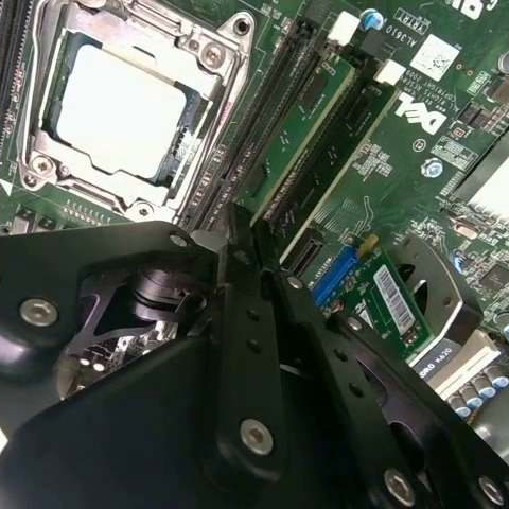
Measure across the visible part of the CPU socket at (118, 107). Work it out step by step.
True span ≈ 7.8 cm
Endpoints: (26, 96), (225, 120)
Span in the image = √((225 - 26)² + (120 - 96)²) = 200 px
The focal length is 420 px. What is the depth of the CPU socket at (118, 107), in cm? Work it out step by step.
Distance from the camera = focal length · true span / span in the image = 420 · 7.8 / 200 = 16.4 cm
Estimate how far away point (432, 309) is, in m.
0.13
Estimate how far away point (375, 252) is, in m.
0.17
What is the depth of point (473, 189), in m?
0.16
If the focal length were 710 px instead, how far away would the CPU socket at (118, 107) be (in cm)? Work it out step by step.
Distance from the camera = focal length · true span / span in the image = 710 · 7.8 / 200 = 27.7 cm
